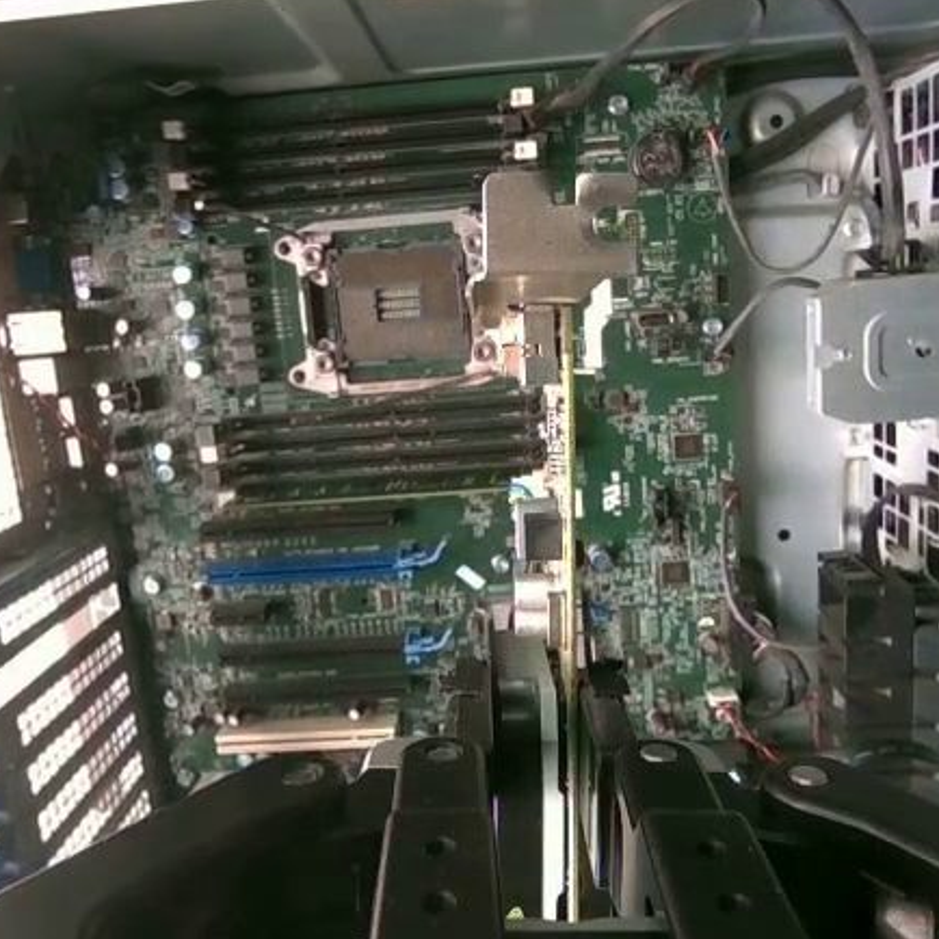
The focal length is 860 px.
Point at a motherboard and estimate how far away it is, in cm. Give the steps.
Location: (414, 399)
Edge pixels: (103, 445), (731, 406)
Apparent size = √((731 − 103)² + (445 − 406)²) = 629 px
True size ≈ 28.0 cm
Distance from the camera = focal length × true size / apparent size = 860 × 28.0 / 629 = 38.3 cm
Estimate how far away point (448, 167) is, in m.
0.359
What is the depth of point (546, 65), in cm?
34.4
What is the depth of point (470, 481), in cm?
38.2
